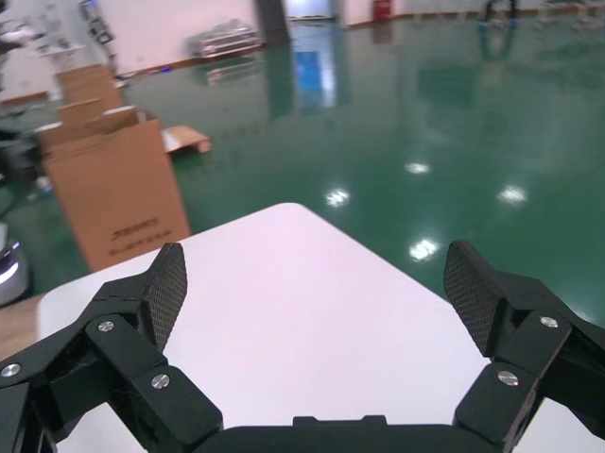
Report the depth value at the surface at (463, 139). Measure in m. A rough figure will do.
2.6 metres
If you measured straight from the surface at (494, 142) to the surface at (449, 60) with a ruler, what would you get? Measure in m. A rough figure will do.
1.9 metres
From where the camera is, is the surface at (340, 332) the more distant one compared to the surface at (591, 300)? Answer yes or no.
no
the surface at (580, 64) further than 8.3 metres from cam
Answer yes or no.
no
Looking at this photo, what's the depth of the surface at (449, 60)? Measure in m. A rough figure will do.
4.1 metres
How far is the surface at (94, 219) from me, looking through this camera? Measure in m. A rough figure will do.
1.4 metres
